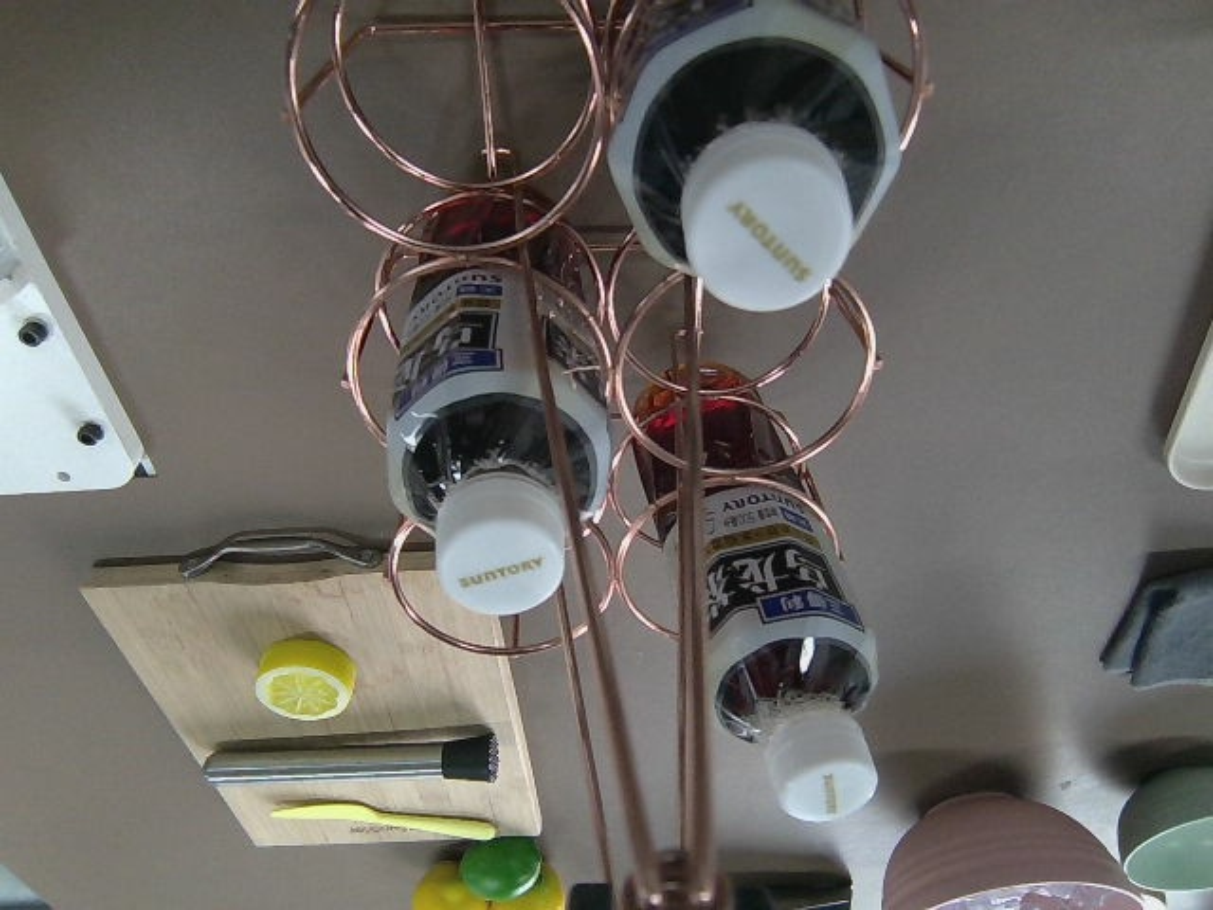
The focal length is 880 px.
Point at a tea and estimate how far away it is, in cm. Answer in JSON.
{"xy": [759, 190], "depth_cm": 19.0}
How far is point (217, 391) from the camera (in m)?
0.44
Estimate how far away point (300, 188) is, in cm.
36.9
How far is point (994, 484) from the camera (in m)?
0.49
